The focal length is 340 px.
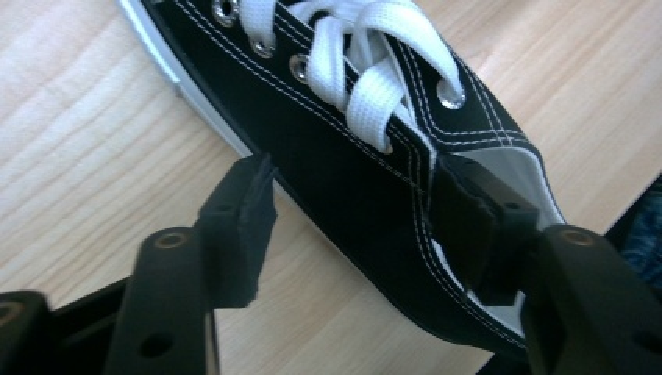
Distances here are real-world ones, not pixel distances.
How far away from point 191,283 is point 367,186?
0.086m

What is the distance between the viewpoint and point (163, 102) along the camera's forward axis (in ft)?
0.464

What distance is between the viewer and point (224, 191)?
0.087 meters

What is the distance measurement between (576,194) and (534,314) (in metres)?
0.149

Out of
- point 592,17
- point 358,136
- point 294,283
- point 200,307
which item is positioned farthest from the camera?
point 592,17

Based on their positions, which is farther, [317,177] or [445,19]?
[445,19]

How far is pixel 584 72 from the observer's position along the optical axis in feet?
0.596

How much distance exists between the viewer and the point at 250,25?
0.349 ft

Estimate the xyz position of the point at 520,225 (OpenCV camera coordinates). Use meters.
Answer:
(0.043, 0.009, 0.075)

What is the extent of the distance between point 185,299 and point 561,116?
0.663 ft

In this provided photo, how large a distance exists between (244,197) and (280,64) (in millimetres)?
50

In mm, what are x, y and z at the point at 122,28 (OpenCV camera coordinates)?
(-84, -64, 137)

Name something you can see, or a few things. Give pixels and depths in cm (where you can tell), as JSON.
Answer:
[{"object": "white laces", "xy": [367, 63]}, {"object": "black sneaker", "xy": [375, 157], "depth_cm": 12.2}]

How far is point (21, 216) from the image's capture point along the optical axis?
0.134 m

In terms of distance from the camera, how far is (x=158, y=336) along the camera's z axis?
0.052 meters

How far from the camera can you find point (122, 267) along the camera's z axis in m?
0.143

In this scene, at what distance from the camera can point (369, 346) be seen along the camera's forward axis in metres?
0.168

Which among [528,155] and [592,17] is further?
[592,17]
